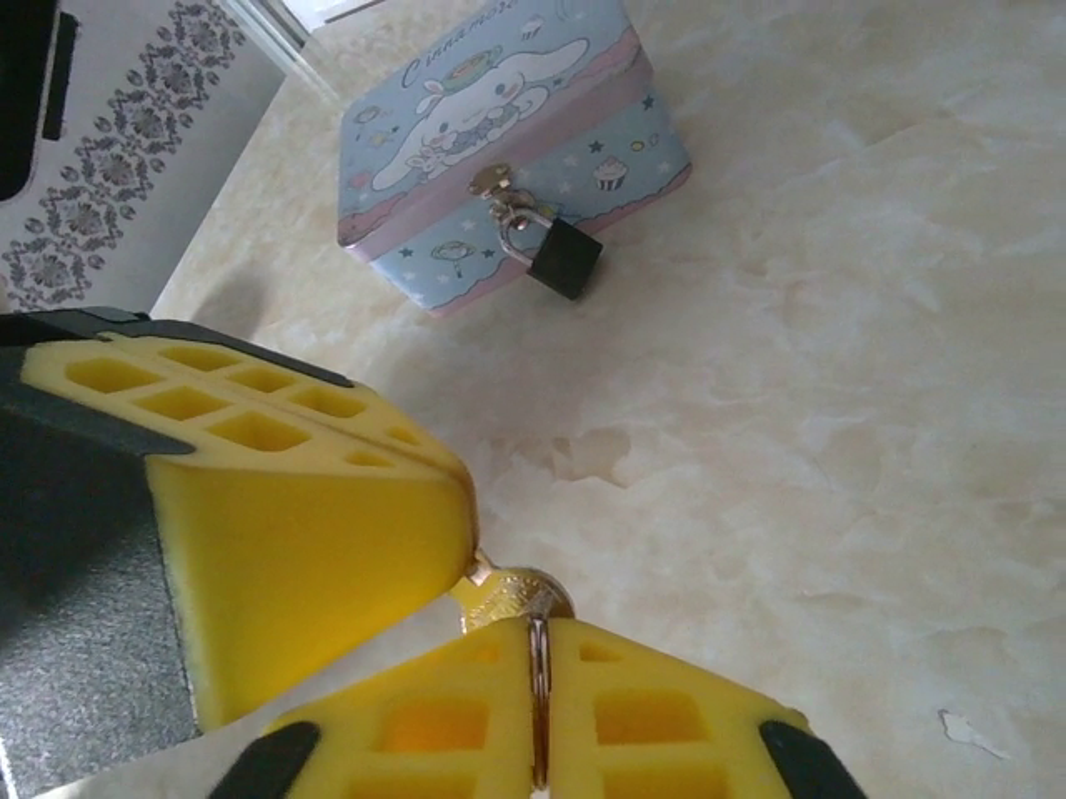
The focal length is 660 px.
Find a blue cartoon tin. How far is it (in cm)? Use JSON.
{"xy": [500, 133], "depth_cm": 30.4}
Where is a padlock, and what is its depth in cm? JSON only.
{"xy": [563, 260], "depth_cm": 32.7}
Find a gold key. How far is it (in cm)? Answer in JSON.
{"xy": [515, 593], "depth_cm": 9.5}
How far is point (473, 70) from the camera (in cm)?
34.1
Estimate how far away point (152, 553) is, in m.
0.074
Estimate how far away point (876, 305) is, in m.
0.253
